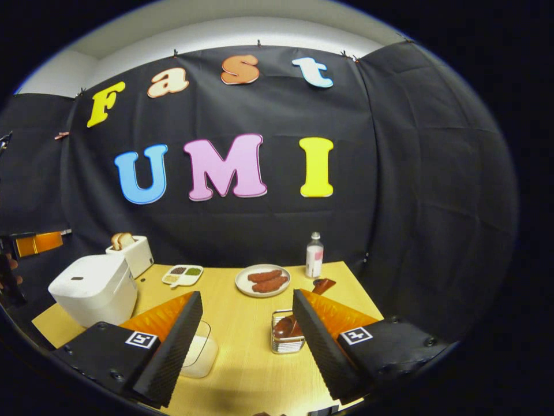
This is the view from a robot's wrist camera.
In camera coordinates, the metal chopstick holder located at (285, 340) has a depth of 30.0cm.
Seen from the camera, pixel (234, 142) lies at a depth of 76.0cm.
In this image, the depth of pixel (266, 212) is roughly 85.2cm.
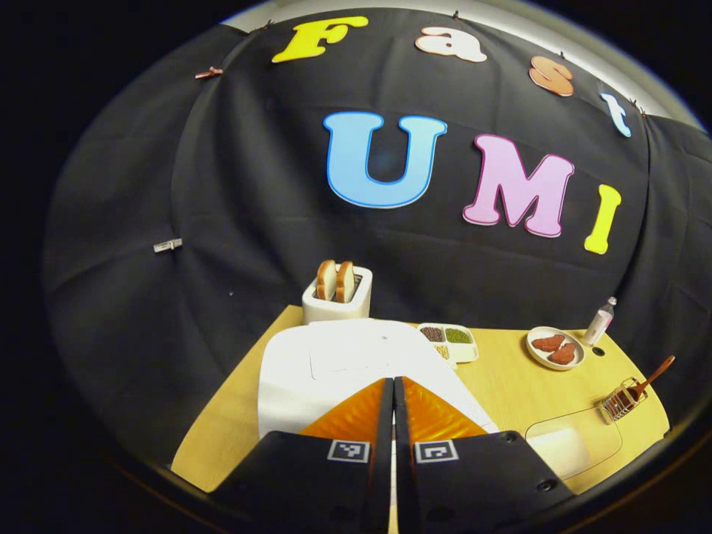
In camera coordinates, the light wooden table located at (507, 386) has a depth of 39.9cm.
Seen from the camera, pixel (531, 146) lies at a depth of 46.6cm.
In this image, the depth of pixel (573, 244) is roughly 54.4cm.
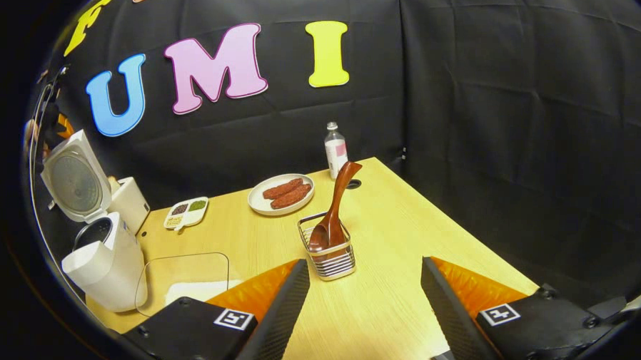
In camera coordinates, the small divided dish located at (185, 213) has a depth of 66.9cm.
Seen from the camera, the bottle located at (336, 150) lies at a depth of 68.0cm.
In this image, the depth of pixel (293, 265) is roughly 13.8cm.
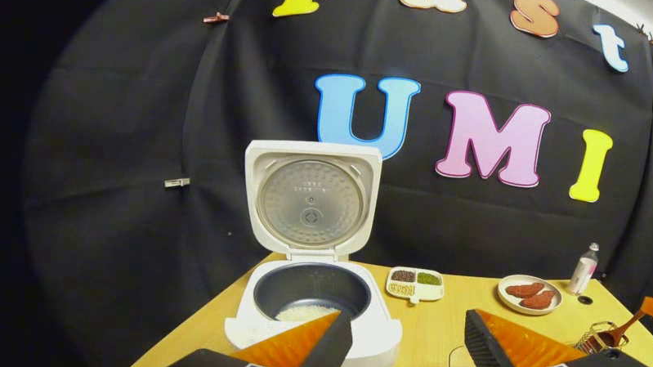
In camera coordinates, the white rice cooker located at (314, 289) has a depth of 52.0cm.
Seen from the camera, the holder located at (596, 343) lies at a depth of 20.0cm.
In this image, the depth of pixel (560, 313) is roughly 40.4cm.
